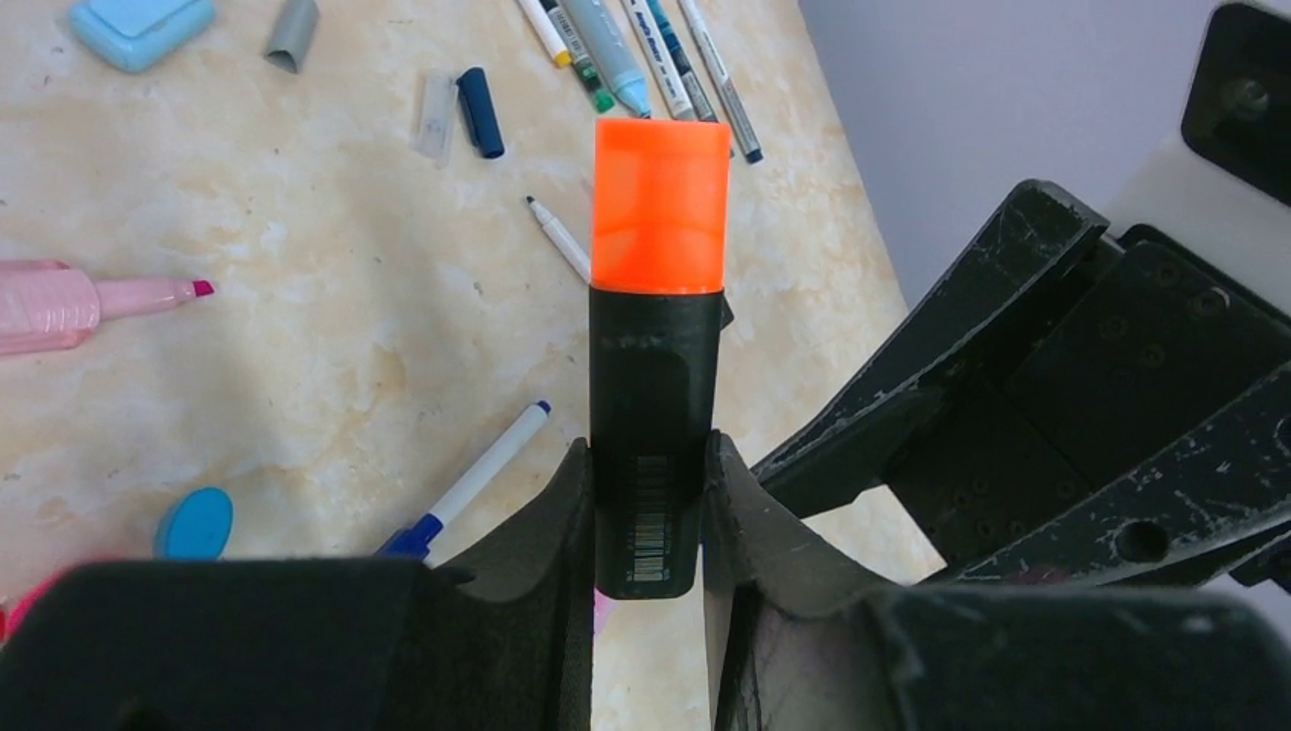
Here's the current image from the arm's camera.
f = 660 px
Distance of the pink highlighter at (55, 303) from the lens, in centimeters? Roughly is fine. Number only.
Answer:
19
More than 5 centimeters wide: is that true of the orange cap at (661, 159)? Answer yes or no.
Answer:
No
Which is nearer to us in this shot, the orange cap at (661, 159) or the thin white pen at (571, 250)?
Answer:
orange cap
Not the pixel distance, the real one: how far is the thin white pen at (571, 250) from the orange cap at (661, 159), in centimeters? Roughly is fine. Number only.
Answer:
21
